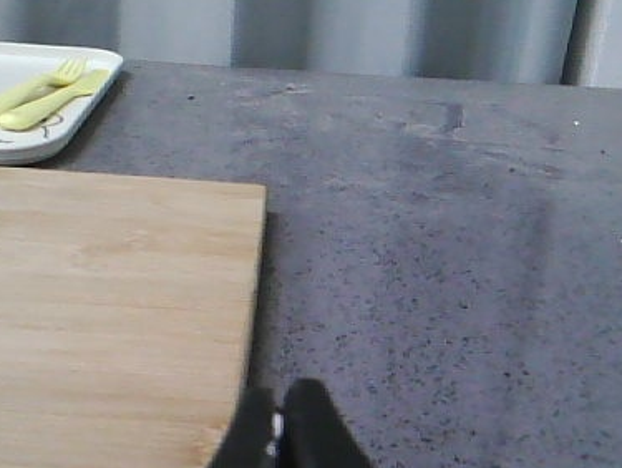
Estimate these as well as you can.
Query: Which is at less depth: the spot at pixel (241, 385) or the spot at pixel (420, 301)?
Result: The spot at pixel (241, 385)
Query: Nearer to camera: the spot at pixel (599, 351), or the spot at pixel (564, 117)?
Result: The spot at pixel (599, 351)
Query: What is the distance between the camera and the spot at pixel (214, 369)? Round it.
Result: 10 inches
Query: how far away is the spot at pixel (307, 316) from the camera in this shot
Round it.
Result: 13 inches
